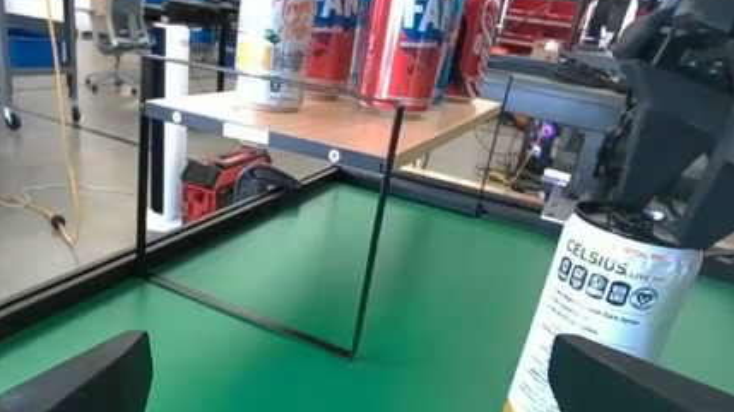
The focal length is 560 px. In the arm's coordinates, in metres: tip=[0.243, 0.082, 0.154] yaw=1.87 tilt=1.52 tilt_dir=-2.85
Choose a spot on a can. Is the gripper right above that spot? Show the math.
Can: at (587, 315)
Going straight down, the gripper lands: below the picture
Error right in the picture ≈ 0.119 m
Error up in the picture ≈ 0.119 m
Picture right, in the arm's axes = (cos(yaw), sin(yaw)) = (cos(1.87), sin(1.87)) = (-0.295, 0.956)
Picture up, in the arm's axes = (-sin(yaw), cos(yaw)) = (-0.956, -0.295)
Move = error right × picture right + error up × picture up = 0.119 × (-0.295, 0.956) + 0.119 × (-0.956, -0.295) = (-0.149, 0.079) m
Target = tip + move = (0.243, 0.082) + (-0.149, 0.079) = (0.094, 0.161) m
Distance to move = √((-0.149)² + 0.079²) = 0.169 m
Lined up (within 0.02 m)? 0.169 ≥ 0.02, so no
